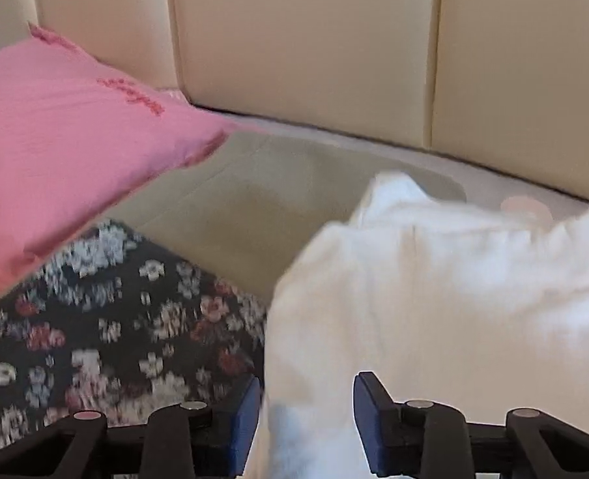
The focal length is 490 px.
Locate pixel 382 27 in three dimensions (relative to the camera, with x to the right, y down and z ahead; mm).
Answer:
(126, -312, 657)

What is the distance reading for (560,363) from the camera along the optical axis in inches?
6.64

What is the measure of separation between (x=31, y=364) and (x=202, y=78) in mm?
711

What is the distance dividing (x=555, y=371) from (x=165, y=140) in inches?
20.80

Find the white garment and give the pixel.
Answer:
(470, 309)

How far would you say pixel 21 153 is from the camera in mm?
554

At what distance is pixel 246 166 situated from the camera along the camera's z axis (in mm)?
499

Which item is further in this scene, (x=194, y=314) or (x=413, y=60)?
(x=413, y=60)

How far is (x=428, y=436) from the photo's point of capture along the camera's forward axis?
3.29 inches

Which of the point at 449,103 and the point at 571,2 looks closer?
the point at 571,2

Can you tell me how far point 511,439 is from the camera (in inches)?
3.21

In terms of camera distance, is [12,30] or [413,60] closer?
[413,60]

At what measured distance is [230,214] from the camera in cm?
43.4

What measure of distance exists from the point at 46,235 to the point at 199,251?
0.753 ft

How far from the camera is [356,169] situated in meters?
0.51

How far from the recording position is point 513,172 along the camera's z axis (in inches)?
26.43

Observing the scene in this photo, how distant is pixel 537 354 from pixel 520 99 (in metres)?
0.54

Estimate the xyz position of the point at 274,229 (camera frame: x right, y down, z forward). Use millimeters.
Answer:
(-17, -9, 420)
